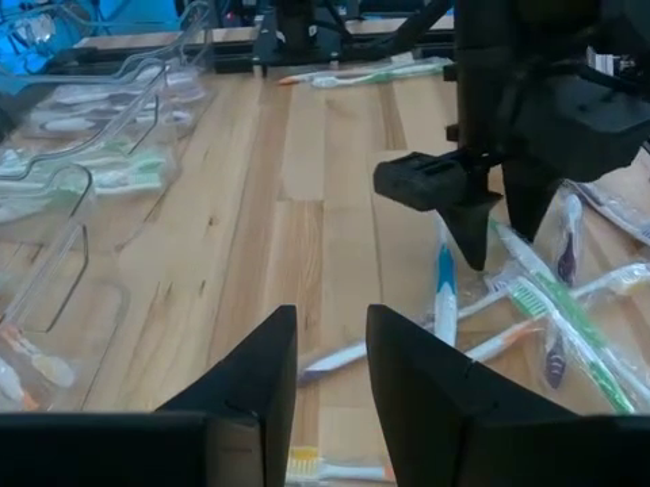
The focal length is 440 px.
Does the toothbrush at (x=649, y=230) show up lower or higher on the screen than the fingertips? higher
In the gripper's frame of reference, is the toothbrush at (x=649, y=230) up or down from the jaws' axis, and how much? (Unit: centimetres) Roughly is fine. 5cm down
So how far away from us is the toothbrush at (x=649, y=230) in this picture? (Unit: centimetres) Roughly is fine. 34cm
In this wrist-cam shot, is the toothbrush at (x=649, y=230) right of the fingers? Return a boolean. true
